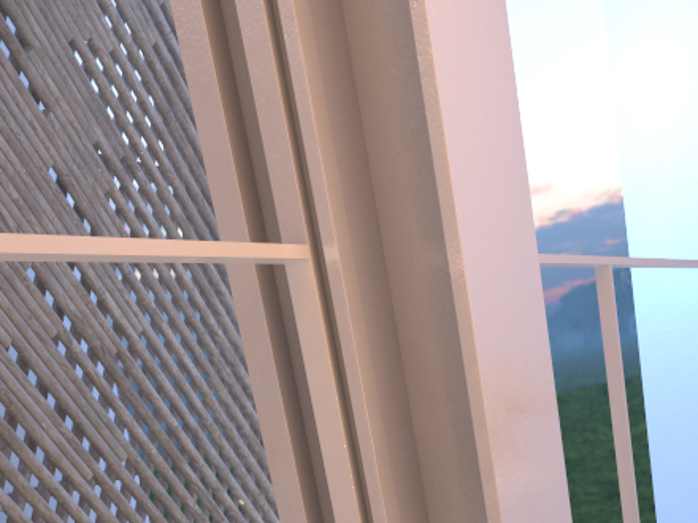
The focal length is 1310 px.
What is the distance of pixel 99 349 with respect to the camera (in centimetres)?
367

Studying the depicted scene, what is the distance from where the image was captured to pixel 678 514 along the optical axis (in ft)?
29.0

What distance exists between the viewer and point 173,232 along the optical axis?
4.26 meters

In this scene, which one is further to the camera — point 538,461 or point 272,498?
point 272,498

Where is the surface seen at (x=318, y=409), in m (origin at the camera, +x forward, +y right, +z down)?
(0.90, -0.02, 0.08)

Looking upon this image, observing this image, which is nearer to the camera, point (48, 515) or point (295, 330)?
point (295, 330)

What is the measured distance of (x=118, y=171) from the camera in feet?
13.3

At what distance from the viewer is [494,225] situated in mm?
922

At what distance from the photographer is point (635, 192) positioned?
9.01 meters

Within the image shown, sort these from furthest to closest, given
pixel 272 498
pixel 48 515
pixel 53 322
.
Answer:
pixel 272 498, pixel 53 322, pixel 48 515

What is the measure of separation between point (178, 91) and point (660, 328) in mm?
5051

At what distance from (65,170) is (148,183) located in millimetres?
444

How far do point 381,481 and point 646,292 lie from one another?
8282 mm

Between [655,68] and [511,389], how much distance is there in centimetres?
833

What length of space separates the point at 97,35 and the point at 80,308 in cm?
77

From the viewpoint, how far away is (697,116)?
8862 mm

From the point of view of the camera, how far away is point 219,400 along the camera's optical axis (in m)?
4.44

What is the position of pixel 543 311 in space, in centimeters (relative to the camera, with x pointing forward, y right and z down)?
(99, 13, 3)

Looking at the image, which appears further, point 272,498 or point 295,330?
point 272,498

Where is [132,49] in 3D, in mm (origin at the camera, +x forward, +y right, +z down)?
(4295, -577, -504)

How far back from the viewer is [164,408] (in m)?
3.92

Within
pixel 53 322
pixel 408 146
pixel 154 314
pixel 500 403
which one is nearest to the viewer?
pixel 500 403

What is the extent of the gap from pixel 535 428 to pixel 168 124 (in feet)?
11.7
